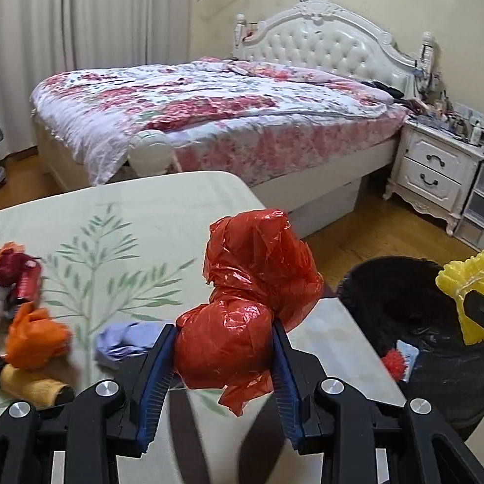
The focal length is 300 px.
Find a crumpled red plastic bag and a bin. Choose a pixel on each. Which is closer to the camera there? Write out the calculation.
Crumpled red plastic bag: pixel (247, 315), depth: about 10.6 cm
Bin: pixel (405, 300), depth: about 42.5 cm
Compare the depths: 10.6 < 42.5
Answer: crumpled red plastic bag
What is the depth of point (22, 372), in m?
0.15
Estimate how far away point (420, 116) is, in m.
1.45
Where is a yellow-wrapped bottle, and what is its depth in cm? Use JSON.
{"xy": [31, 381], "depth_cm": 15.1}
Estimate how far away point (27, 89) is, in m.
1.99
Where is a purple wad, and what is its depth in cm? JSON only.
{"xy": [127, 342], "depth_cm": 19.0}
